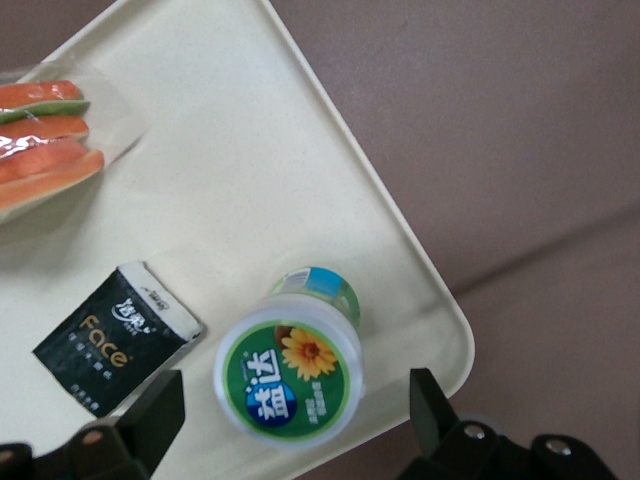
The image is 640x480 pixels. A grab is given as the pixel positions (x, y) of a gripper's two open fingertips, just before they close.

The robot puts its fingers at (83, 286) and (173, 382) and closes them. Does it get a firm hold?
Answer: Yes

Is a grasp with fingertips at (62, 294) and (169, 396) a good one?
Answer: Yes

